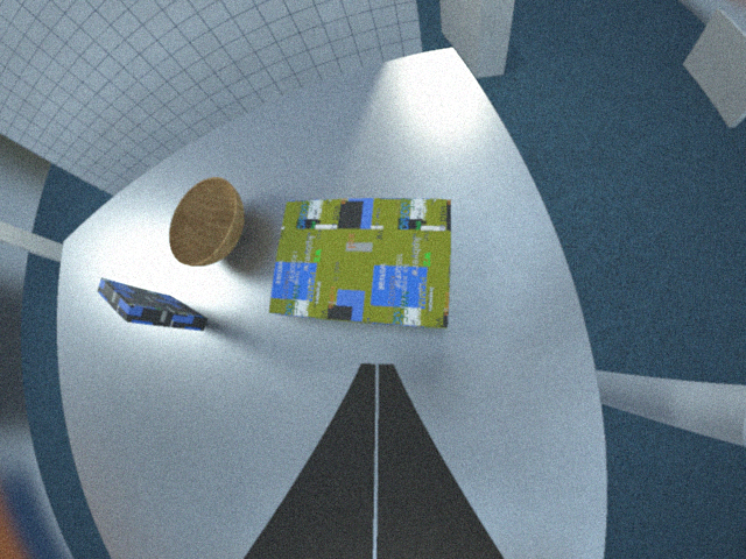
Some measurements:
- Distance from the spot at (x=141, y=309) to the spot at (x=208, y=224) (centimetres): 15.6
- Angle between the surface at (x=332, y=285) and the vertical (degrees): 90
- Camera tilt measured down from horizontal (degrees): 74
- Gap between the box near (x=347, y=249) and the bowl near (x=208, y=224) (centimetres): 4.8
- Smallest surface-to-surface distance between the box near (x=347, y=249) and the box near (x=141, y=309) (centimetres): 10.5
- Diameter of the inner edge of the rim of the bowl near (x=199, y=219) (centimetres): 10.5
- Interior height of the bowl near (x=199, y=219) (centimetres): 4.6
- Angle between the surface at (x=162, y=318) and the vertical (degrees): 0
